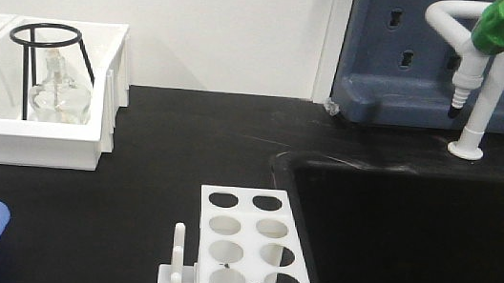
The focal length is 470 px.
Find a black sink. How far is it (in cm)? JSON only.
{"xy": [390, 231], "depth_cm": 64.8}
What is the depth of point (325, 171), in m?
0.60
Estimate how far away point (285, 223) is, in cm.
33.9
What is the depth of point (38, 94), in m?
0.56
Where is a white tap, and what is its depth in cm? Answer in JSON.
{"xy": [467, 78], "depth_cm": 43.1}
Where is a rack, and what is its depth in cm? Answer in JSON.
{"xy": [240, 270], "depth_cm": 29.8}
